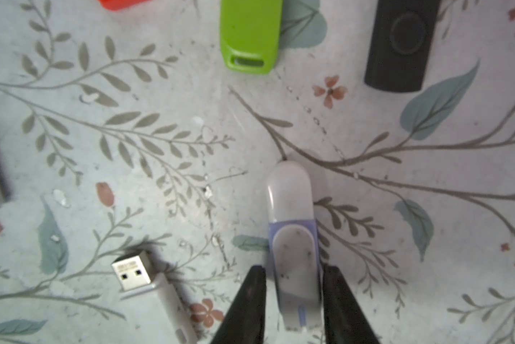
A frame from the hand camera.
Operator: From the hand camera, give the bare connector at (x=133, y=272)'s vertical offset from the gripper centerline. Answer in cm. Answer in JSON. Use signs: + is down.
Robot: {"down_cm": -0.3}
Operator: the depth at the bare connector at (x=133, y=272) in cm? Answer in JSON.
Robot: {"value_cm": 9.5}
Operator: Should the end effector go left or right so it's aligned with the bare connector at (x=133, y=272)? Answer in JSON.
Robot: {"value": "left"}
